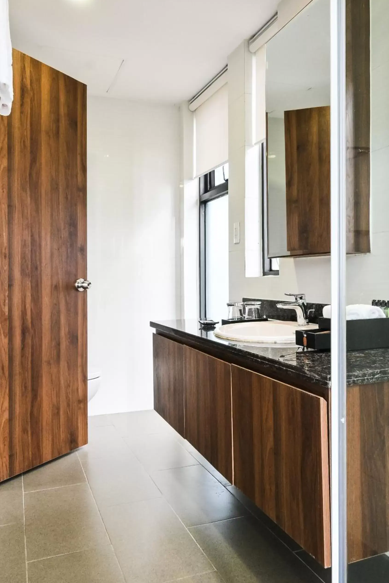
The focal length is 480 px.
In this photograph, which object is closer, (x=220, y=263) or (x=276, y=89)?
(x=276, y=89)

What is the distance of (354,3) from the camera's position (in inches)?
31.4

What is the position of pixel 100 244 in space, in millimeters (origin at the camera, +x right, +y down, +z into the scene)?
(-733, -373, 3755)

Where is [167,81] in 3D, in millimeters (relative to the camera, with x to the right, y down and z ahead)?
(-197, -1545, 3496)

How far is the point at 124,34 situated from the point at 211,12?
57 cm

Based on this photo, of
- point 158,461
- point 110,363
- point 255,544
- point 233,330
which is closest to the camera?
point 255,544

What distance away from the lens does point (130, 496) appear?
2.27 m

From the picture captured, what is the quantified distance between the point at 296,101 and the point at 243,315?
3.55 ft

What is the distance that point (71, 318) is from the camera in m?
2.76

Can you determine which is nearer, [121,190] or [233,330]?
[233,330]

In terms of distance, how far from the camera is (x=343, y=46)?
84 centimetres

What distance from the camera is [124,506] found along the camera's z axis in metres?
2.16

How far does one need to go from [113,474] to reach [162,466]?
272 mm

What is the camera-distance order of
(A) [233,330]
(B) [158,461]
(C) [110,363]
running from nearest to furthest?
1. (A) [233,330]
2. (B) [158,461]
3. (C) [110,363]

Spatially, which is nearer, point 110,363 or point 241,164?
point 241,164

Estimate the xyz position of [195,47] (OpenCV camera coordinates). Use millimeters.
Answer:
(8, -1542, 3005)

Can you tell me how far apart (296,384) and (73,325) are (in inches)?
68.3

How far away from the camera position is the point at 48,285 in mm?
2633

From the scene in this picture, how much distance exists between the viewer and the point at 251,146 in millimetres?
2920

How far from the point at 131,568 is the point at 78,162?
2.10m

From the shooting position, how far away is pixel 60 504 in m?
2.18

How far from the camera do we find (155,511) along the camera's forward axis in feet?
6.92

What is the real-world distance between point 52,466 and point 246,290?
1492 mm
